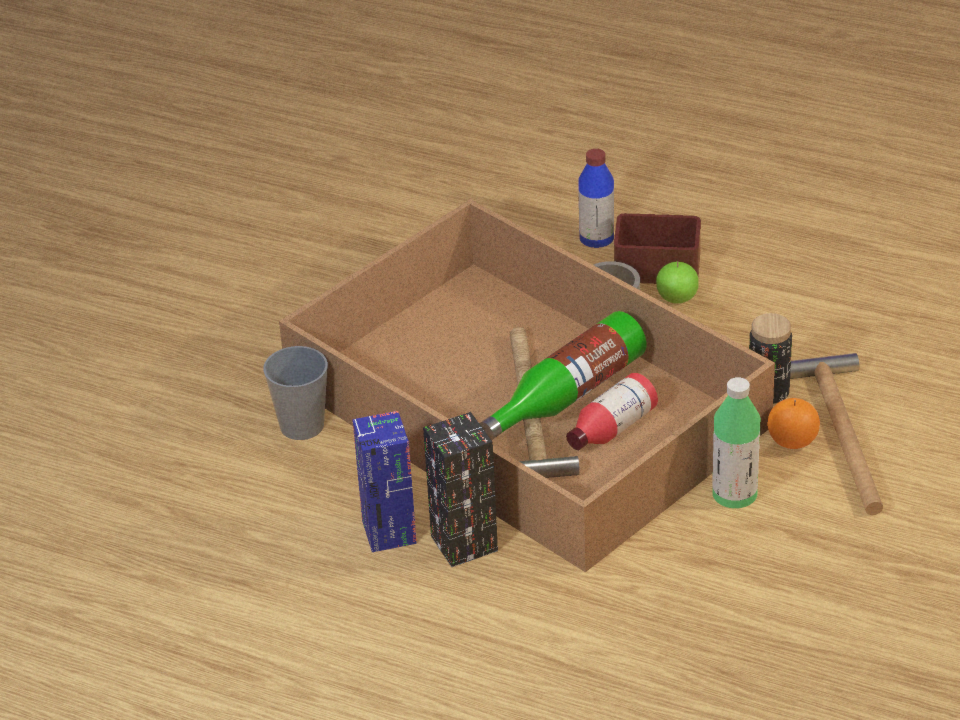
Depth estimate for the box at (385,481), please. No need to be exact. about 3.4 metres
How far away from the viewer does the bottle at (613,411) sit? No need to be exact. about 3.6 metres
So how far is the bin at (656,242) from the box at (385,481)? No need to be exact. about 0.8 metres
